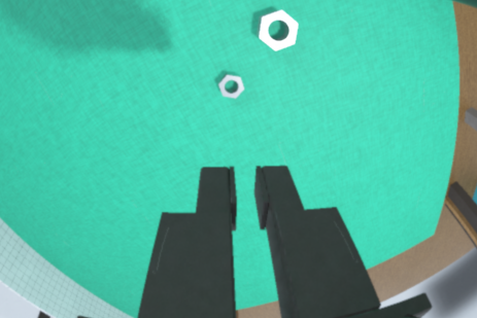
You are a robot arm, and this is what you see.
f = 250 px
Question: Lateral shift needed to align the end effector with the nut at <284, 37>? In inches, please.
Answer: right by 2.3

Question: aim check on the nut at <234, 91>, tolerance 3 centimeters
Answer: yes

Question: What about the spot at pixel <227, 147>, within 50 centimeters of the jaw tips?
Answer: yes

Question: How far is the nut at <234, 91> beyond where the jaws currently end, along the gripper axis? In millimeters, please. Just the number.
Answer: 189

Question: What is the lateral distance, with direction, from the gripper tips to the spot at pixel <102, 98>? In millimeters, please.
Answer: left by 163

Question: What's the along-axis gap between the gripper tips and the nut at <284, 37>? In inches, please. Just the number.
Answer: 7.1

